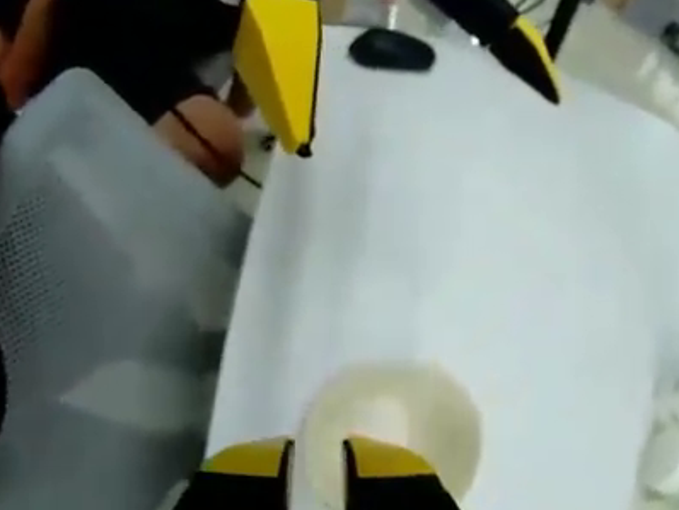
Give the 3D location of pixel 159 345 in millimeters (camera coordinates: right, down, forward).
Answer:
(-124, 62, 224)

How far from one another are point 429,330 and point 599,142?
34.3 cm

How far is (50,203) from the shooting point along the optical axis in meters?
0.150

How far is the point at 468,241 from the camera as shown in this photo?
276 mm

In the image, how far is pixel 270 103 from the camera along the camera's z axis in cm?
9.2

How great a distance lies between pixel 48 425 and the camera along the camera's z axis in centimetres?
14.6

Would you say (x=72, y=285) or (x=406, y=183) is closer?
(x=72, y=285)

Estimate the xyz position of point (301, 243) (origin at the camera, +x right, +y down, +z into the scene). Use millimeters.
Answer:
(-28, -9, 270)

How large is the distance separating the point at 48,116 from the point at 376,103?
0.953ft

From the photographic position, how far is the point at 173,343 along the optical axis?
0.234 meters

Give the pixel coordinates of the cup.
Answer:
(406,411)

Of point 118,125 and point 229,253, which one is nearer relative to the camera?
point 118,125

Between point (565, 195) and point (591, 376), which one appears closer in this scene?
point (591, 376)

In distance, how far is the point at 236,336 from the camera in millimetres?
237

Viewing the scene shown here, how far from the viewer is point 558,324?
247 mm

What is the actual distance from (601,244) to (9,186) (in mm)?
450

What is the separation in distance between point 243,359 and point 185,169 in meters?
0.140

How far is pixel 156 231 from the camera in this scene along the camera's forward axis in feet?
0.721
